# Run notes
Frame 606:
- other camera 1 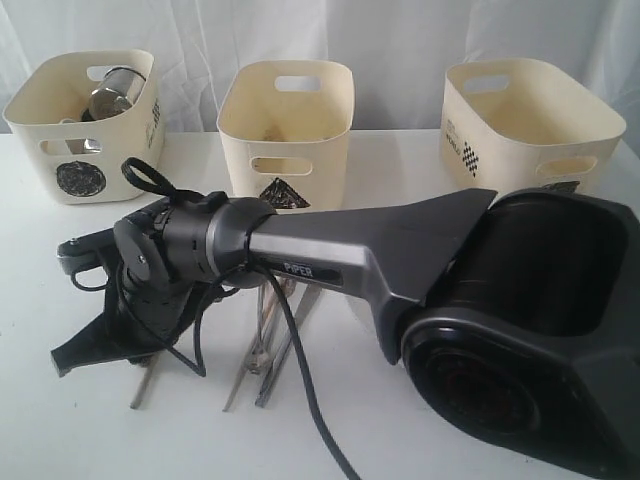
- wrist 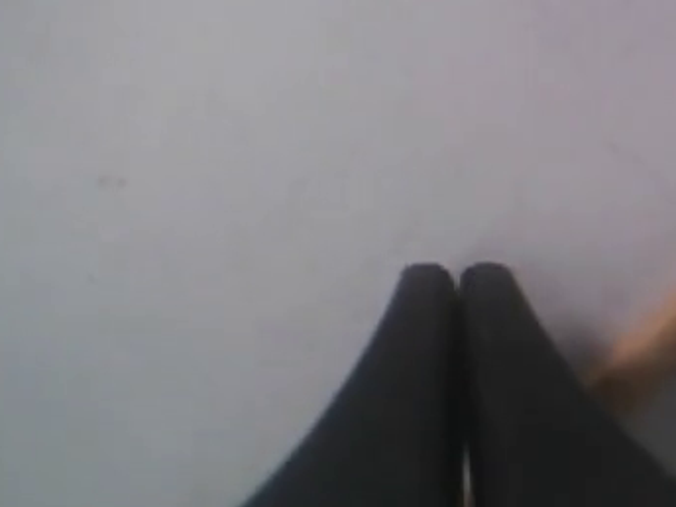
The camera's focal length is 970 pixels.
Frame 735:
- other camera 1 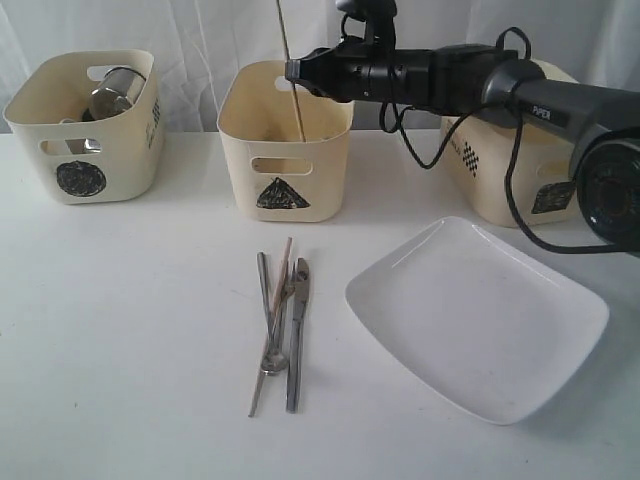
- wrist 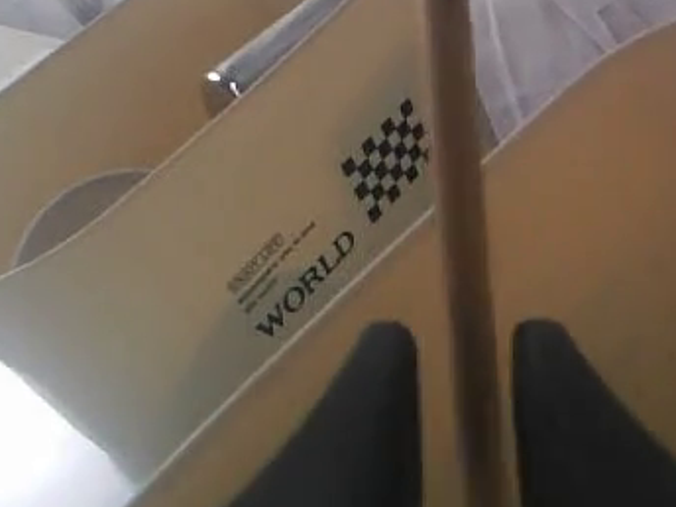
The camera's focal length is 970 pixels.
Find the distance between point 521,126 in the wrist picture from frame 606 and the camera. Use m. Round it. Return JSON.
{"result_m": 0.13}

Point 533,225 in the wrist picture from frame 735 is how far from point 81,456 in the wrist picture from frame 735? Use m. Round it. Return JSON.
{"result_m": 0.31}

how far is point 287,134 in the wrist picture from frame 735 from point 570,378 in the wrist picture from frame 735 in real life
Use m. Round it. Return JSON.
{"result_m": 0.30}

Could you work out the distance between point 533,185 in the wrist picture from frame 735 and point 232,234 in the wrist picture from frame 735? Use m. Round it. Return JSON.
{"result_m": 0.14}

